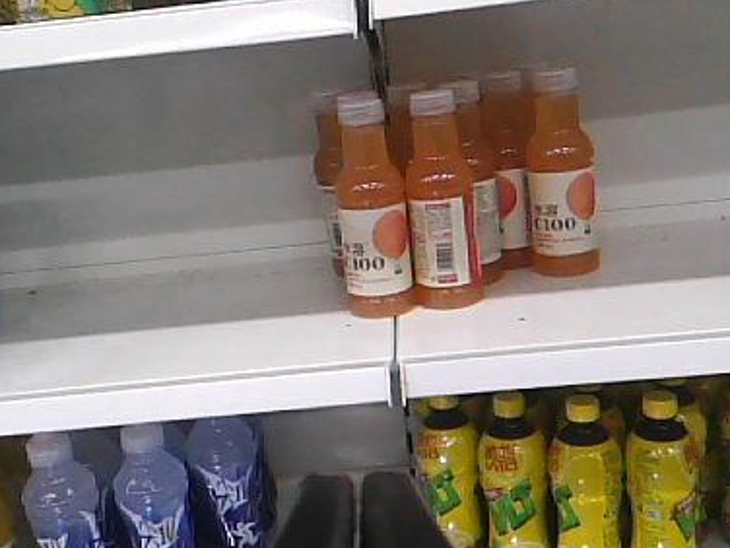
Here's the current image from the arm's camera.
> Report the depth value at the spot at pixel column 185, row 331.
[A] 1.520 m
[B] 4.241 m
[C] 2.539 m
[D] 0.910 m
D
> Any idea how far the spot at pixel column 587, row 183 is from the spot at pixel column 573, row 214?
[A] 0.011 m
[B] 0.032 m
[C] 0.007 m
[D] 0.019 m
B
> Estimate the distance from the camera to the spot at pixel column 354, row 257.
[A] 0.879 m
[B] 1.923 m
A
> Along the viewing direction, how far away is the spot at pixel column 587, row 183?
[A] 0.490 m
[B] 0.918 m
B
> distance from camera to the spot at pixel column 573, row 214?
[A] 1.726 m
[B] 0.923 m
B
> I need to know: is the spot at pixel column 28, row 109 nearer the camera than the spot at pixel column 154, row 387 is?
[A] Yes
[B] No
B
> Can you measure the spot at pixel column 28, row 109 to the spot at pixel column 187, row 449?
[A] 0.828 m
[B] 3.042 m
[C] 0.432 m
[D] 1.587 m
C
